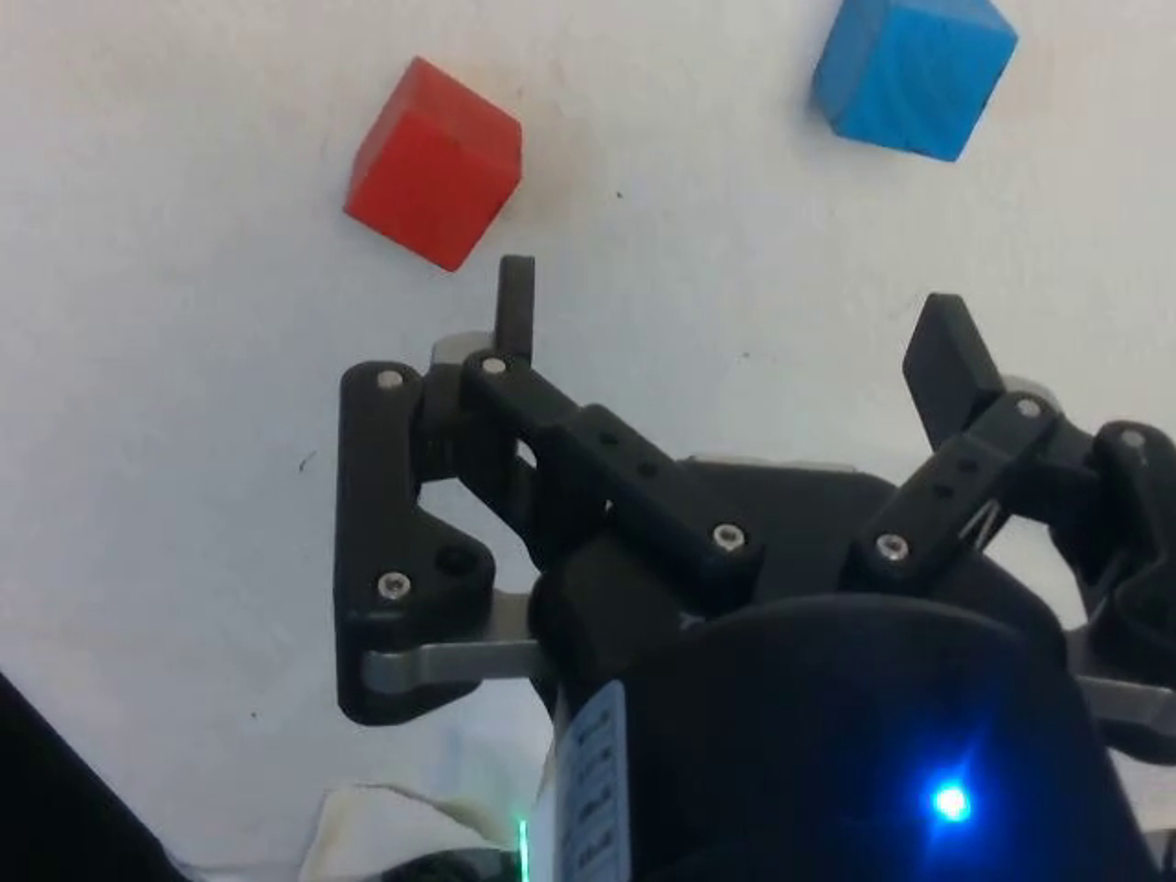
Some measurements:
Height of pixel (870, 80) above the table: 2 inches
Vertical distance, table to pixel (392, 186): 2 inches
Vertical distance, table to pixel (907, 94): 2 inches
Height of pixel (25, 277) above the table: 0 inches
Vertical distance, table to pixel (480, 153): 2 inches
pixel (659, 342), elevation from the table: 0 inches
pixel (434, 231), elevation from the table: 2 inches
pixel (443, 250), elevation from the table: 2 inches
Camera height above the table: 17 inches
